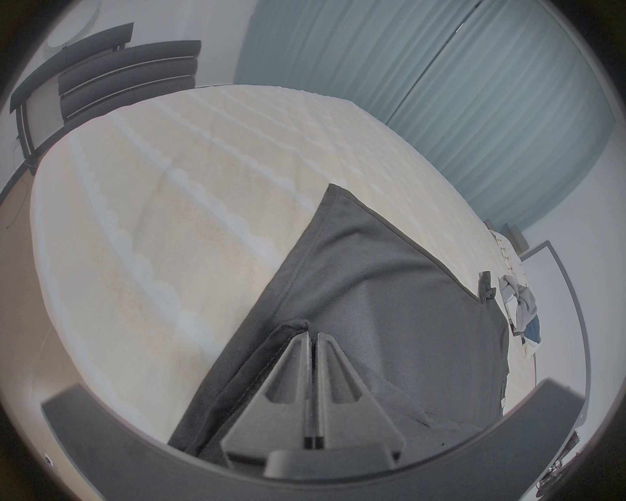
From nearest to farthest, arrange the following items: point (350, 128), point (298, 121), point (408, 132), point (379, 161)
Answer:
point (298, 121) < point (379, 161) < point (350, 128) < point (408, 132)

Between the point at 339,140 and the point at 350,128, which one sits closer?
the point at 339,140

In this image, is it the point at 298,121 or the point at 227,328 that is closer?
the point at 227,328

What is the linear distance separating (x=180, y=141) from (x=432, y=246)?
1.373 ft

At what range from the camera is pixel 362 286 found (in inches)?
5.88

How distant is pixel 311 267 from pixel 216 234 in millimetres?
81

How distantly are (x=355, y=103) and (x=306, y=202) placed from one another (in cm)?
150.5

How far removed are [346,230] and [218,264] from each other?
125mm

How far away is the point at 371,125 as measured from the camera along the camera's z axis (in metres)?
0.616

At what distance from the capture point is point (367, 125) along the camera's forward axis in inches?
23.13

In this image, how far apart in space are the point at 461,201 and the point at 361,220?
1010 millimetres

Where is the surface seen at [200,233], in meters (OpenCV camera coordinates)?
(-0.087, -0.014, 0.116)

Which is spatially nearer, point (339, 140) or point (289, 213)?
point (289, 213)

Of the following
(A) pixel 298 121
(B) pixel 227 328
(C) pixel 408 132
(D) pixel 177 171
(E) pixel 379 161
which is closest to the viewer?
(B) pixel 227 328

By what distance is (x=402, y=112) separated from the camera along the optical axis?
98.3cm

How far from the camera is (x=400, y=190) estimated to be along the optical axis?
321 millimetres

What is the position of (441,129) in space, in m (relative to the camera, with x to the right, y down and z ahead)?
(1.002, -0.944, 0.928)

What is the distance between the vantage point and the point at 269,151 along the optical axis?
8.12 inches

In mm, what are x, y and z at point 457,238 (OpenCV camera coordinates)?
(387, -33, 365)

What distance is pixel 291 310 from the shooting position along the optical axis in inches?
4.47

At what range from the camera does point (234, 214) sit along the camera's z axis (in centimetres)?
13.7

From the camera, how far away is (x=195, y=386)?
6.9 cm

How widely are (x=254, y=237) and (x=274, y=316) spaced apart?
65 mm
